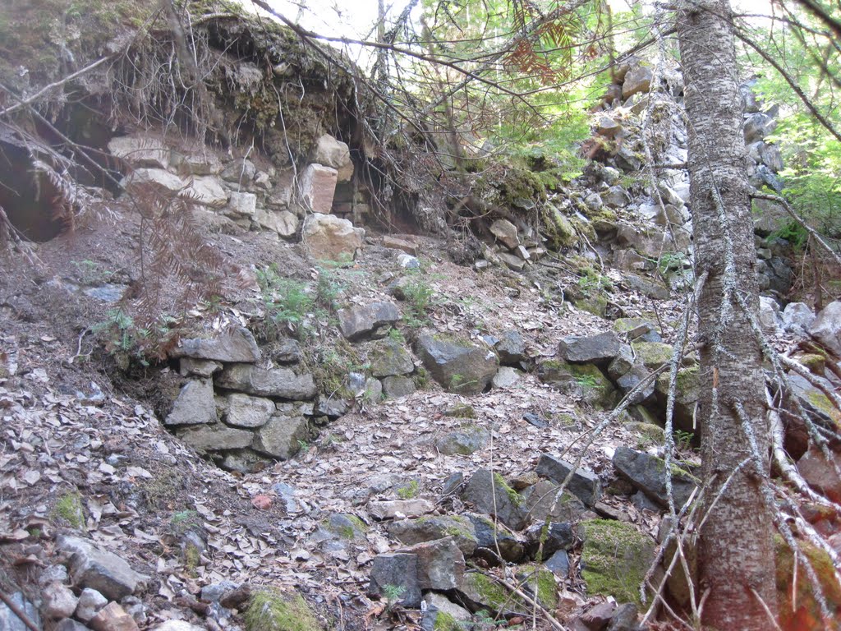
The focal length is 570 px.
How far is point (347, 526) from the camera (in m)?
4.137
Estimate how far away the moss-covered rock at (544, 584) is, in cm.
370.1
